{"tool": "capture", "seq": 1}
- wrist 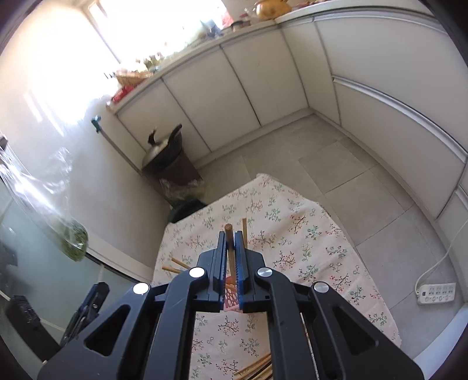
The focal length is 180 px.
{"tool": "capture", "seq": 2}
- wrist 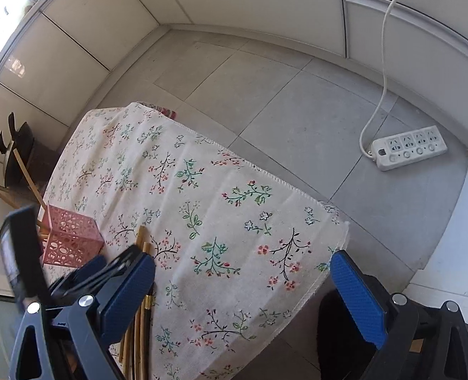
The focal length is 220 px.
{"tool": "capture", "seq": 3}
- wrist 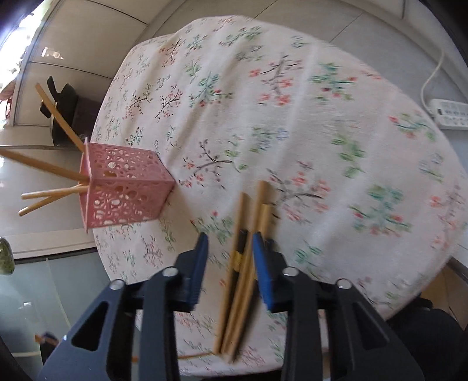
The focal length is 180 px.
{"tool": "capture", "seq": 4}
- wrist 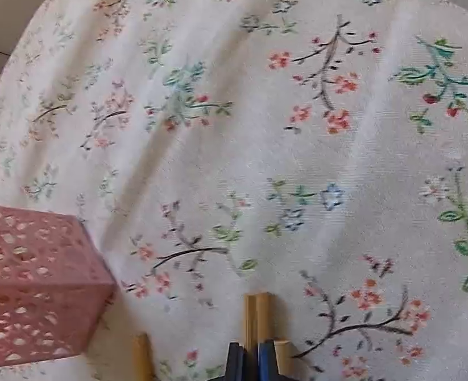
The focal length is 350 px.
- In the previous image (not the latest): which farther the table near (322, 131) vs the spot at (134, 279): the spot at (134, 279)
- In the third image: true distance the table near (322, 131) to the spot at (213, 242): 14.4 centimetres
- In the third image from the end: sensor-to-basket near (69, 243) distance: 25.2 centimetres
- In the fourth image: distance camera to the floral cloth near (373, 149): 12.7 centimetres
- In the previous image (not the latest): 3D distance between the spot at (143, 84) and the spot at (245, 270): 30.8 centimetres
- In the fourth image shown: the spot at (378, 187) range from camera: 12.3 centimetres
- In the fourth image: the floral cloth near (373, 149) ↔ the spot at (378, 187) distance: 1.5 centimetres
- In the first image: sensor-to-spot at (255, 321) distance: 33.1 centimetres
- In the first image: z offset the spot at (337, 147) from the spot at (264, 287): 80.7 centimetres
